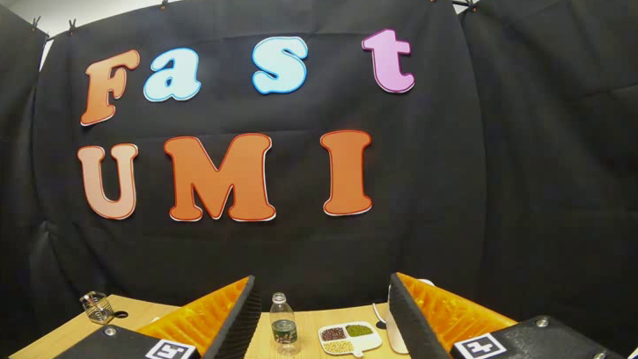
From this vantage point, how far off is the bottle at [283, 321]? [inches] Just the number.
21.6
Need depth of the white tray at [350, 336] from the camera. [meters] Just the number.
0.617
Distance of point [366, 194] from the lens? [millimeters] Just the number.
900
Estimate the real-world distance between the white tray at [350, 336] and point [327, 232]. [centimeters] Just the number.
38.1
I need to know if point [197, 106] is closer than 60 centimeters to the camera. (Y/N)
N.
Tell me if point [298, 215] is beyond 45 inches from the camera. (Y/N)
N.
